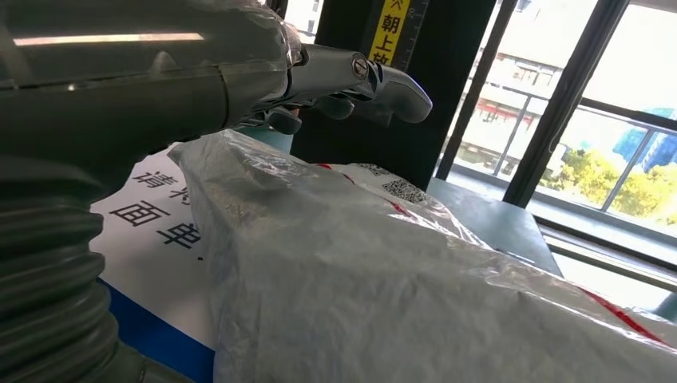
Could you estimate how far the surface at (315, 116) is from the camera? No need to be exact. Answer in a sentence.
The surface at (315, 116) sits 331 millimeters from the camera.

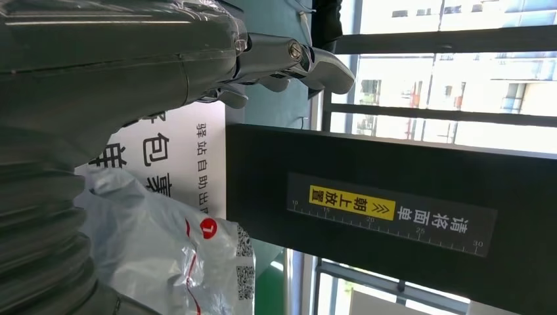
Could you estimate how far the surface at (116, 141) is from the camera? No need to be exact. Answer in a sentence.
The surface at (116, 141) sits 216 millimeters from the camera.

